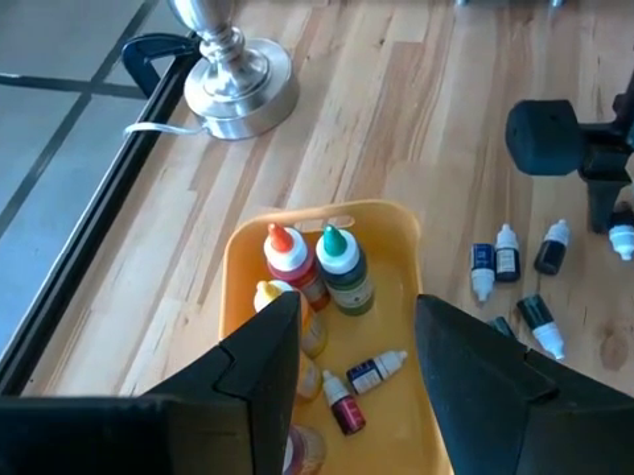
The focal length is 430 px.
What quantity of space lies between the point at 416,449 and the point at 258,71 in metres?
0.398

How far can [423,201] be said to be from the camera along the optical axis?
400 millimetres

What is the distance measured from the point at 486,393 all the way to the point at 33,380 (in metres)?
0.452

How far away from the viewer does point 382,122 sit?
1.494ft

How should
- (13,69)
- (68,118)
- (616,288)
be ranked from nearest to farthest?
(616,288) → (68,118) → (13,69)

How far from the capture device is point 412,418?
1.027ft

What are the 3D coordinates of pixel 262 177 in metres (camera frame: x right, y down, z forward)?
(-0.058, -0.063, 0.454)

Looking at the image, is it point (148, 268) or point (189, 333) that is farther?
point (148, 268)

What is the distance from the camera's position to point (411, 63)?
1.594 ft

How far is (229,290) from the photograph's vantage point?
1.021 feet

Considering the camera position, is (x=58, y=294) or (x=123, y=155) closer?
(x=58, y=294)

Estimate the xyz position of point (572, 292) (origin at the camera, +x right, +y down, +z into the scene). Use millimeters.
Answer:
(203, 44, 333)

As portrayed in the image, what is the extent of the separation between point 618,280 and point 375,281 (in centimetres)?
19.2

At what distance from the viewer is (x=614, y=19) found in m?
0.454

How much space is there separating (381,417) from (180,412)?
1.026ft

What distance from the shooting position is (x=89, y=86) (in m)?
2.127

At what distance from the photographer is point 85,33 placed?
2364mm

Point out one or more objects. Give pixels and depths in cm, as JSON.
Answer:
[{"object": "orange tray", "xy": [396, 231], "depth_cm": 33.2}]
